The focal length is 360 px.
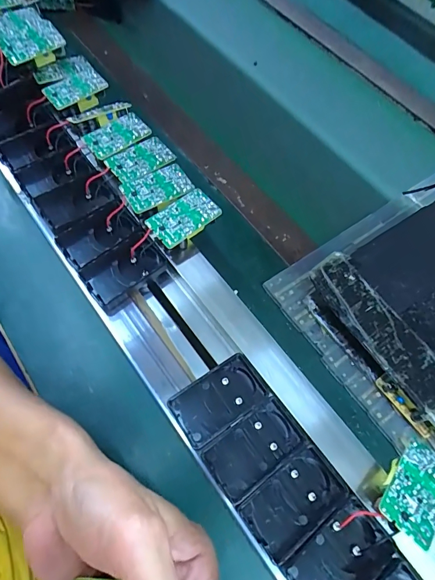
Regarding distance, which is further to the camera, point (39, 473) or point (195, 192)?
point (195, 192)

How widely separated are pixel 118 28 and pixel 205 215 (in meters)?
0.474

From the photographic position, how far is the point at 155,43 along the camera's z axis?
2.046 feet

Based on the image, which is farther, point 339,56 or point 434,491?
point 339,56

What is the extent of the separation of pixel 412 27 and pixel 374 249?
61.8 cm

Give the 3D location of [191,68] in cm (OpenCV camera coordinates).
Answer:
(-4.8, -40.6, 66.5)

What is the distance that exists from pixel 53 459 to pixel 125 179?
25.0cm

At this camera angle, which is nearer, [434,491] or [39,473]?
[39,473]

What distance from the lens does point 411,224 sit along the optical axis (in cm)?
41.8

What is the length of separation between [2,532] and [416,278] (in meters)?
0.489

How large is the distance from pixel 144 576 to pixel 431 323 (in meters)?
0.332

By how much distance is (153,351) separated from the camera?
1.047ft

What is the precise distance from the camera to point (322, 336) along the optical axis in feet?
1.252

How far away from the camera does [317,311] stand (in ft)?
1.274

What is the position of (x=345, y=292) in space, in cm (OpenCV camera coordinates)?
(12.9, 0.2, 36.7)

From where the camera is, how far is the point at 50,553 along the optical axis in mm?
185

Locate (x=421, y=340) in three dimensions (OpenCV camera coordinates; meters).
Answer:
(0.196, 0.049, 0.350)

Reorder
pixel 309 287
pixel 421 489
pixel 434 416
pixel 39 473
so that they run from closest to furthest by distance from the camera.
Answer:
pixel 39 473, pixel 421 489, pixel 434 416, pixel 309 287

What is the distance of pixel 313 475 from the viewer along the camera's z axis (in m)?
0.277

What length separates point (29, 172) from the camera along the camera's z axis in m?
0.377

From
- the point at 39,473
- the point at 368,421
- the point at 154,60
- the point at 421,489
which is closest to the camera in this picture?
the point at 39,473

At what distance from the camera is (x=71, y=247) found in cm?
34.2

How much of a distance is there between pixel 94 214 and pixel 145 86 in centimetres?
34.9
